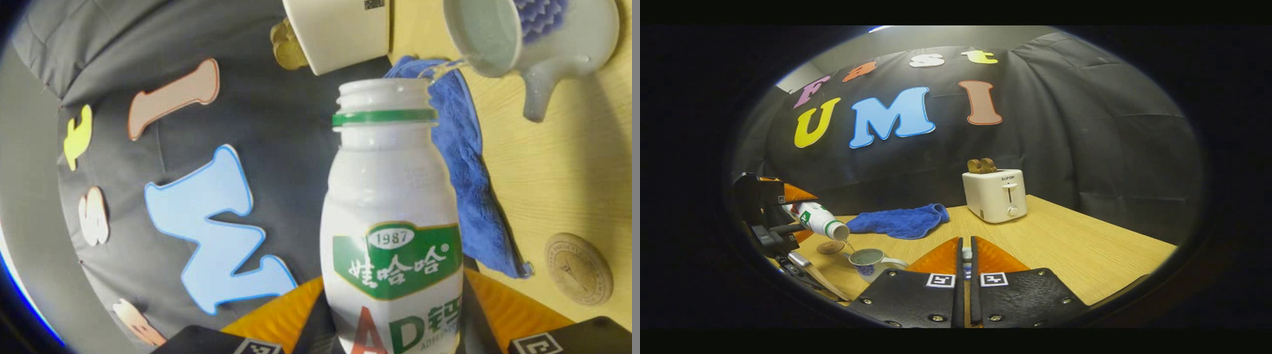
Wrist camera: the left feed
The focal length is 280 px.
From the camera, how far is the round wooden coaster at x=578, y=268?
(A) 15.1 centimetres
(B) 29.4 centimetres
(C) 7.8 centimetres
A
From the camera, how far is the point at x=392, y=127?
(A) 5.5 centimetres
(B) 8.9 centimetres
B
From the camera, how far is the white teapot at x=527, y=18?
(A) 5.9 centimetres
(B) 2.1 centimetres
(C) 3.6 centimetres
A
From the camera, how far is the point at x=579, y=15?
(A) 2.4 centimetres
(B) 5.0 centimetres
B
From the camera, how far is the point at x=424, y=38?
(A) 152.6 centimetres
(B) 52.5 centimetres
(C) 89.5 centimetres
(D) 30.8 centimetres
D
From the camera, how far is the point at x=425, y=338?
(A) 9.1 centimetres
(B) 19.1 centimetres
A
